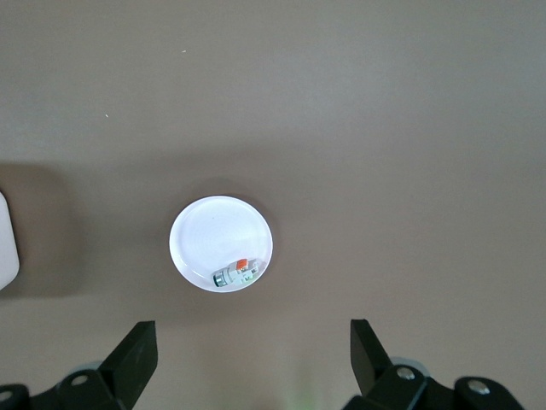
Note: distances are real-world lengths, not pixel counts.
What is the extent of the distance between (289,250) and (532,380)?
61.1 centimetres

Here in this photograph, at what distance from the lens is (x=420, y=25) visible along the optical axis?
52.8 centimetres

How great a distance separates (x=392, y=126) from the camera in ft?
1.86

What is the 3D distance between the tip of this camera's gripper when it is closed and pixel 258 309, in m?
0.51

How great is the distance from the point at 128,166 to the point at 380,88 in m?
0.45

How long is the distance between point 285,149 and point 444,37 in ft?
1.03

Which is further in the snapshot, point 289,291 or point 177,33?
point 289,291

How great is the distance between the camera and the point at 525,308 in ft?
2.18

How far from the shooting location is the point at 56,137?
0.56 meters

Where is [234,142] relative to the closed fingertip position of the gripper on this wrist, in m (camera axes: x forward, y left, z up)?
(0.403, 0.059, 0.170)

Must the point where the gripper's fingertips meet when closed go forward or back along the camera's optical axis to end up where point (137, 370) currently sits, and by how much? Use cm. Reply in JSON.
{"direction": "back", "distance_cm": 3.5}

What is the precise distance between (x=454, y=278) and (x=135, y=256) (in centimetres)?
61.5

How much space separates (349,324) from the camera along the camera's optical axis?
26.07 inches

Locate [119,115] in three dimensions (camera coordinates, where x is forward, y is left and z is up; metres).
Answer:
(0.551, 0.262, 0.152)

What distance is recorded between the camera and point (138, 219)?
59.6 centimetres

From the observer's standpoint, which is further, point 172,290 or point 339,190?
point 172,290

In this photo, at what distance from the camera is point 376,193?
0.60m

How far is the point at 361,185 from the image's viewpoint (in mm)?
592

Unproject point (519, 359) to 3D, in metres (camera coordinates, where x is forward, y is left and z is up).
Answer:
(0.694, -0.518, -0.324)

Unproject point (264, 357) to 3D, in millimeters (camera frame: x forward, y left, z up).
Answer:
(676, 20, -310)

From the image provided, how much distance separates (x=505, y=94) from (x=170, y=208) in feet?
2.02

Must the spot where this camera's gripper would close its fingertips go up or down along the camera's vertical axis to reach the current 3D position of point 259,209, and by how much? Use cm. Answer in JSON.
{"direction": "up", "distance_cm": 5.4}

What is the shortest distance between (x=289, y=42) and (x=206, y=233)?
35.4 centimetres

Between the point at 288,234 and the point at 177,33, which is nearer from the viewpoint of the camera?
the point at 177,33

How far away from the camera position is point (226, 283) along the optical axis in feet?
1.99
